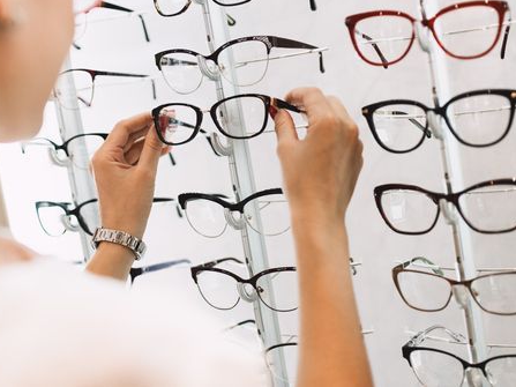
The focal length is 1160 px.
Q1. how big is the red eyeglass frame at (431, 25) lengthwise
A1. 13.6cm

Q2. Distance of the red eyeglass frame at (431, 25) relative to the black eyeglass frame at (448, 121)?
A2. 8.6cm

